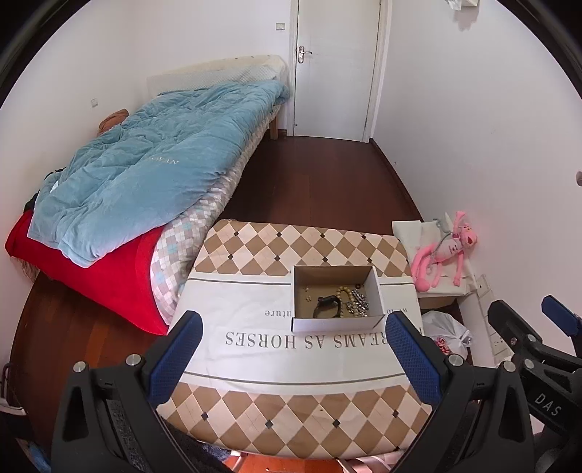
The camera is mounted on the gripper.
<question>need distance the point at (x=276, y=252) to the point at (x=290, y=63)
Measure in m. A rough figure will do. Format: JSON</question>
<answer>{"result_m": 2.1}</answer>
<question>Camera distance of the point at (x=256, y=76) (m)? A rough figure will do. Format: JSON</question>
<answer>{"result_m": 1.7}</answer>
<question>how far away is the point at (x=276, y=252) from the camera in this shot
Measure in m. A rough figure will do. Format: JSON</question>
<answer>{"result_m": 0.6}</answer>
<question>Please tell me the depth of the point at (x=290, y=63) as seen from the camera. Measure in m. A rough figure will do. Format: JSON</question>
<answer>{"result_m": 1.8}</answer>
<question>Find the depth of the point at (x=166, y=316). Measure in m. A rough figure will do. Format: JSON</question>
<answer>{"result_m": 0.5}</answer>
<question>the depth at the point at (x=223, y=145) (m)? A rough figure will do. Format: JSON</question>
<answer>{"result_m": 0.8}</answer>
